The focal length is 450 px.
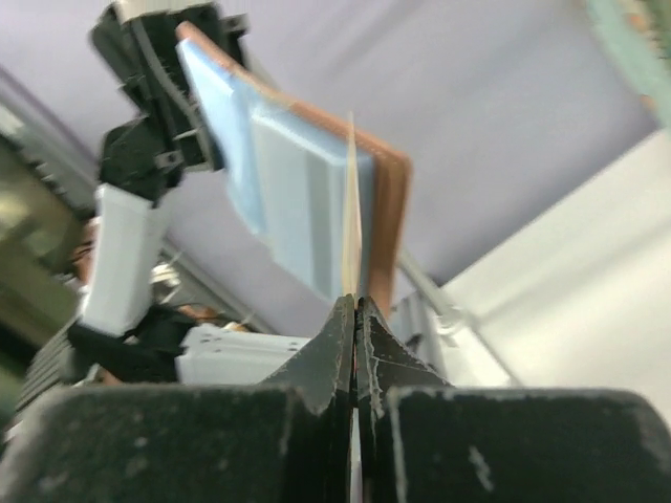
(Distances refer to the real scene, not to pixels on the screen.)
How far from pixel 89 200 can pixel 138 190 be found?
16.90 inches

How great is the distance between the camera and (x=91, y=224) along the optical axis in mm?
661

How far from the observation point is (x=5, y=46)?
2.324 feet

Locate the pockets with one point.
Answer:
[286,200]

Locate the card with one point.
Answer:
(350,215)

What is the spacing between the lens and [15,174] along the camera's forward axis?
660mm

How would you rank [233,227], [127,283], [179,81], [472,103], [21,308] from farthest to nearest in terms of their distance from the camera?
[21,308]
[233,227]
[472,103]
[127,283]
[179,81]

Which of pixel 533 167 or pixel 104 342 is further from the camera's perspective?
pixel 533 167

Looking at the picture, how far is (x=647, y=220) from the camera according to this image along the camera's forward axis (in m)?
0.542

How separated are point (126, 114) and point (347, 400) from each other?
78.6 centimetres

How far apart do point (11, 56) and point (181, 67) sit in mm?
611

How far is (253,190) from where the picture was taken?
0.219 m

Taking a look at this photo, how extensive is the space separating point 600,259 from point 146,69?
1.777ft

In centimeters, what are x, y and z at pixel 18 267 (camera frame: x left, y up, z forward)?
(317.2, -16.3, 469.1)

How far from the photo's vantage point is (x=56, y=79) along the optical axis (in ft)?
2.371

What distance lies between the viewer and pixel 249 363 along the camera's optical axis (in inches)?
20.34

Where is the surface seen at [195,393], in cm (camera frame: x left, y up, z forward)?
(1.1, -1.1, 3.5)

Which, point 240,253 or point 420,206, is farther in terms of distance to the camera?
point 240,253

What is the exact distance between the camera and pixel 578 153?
709mm
